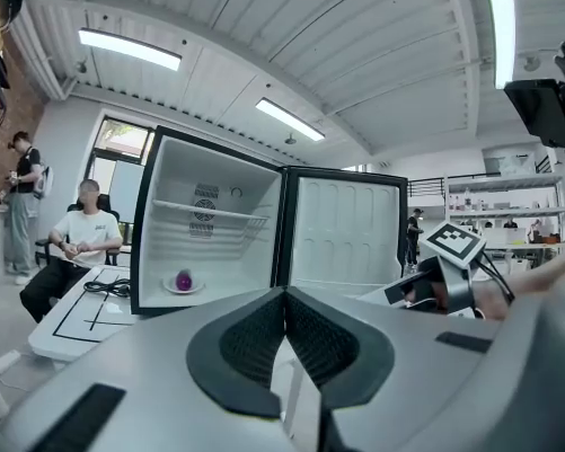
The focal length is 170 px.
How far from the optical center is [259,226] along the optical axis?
0.639 metres

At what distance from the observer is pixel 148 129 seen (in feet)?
8.116

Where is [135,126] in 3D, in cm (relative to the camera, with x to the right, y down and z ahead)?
(-284.8, -183.9, 231.8)

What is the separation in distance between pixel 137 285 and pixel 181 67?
2659 mm

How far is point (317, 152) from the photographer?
3735mm

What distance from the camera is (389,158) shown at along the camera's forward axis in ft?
10.075

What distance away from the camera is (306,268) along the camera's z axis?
53.5cm

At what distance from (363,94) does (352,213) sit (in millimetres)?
2297

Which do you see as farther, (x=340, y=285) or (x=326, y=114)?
(x=326, y=114)

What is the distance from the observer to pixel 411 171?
11.545 feet

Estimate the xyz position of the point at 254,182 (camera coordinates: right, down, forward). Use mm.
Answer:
(-107, -166, 624)

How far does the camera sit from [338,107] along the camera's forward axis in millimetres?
2062

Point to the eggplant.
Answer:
(184, 280)

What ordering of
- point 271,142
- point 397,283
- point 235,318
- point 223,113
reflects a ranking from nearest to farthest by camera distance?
point 235,318, point 397,283, point 223,113, point 271,142

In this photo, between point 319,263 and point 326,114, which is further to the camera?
point 326,114

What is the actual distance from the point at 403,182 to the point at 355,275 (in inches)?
14.21

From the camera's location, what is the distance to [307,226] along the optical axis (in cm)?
54.1

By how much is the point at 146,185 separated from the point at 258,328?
0.416 m
